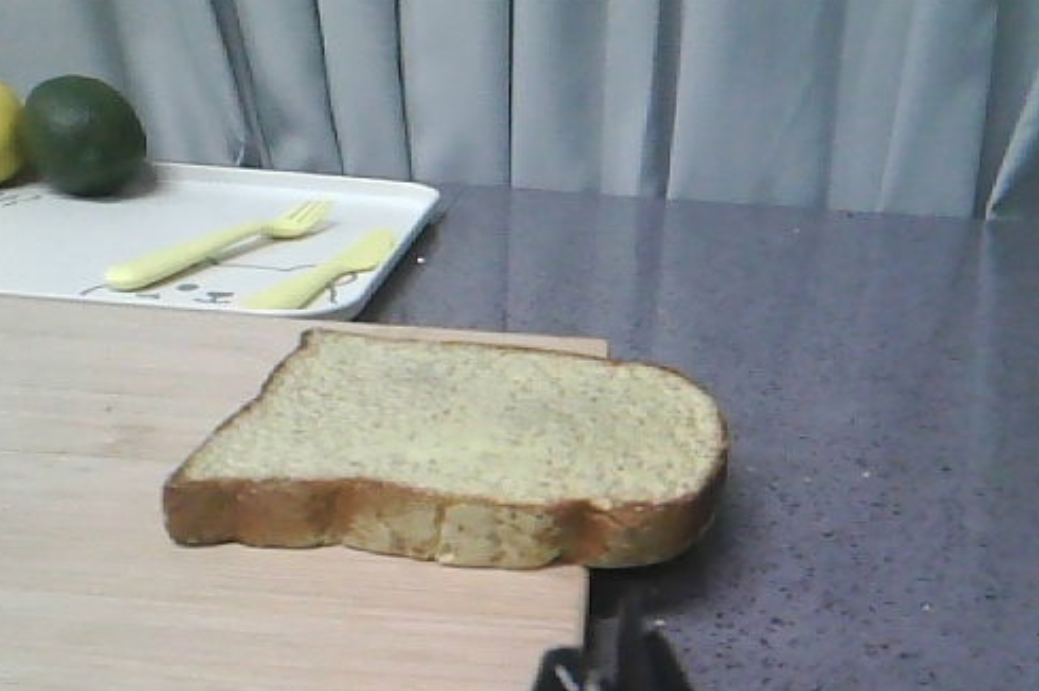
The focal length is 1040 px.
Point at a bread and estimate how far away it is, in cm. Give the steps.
Position in the image: (456, 450)
Endpoints: (213, 430), (727, 469)
Size in the image = √((727 - 213)² + (469 - 430)²) = 515 px
True size ≈ 14.1 cm
Distance from the camera = focal length × true size / size in the image = 1040 × 14.1 / 515 = 28.5 cm
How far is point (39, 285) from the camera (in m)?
0.483
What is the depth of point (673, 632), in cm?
27.3
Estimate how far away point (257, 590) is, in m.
0.252
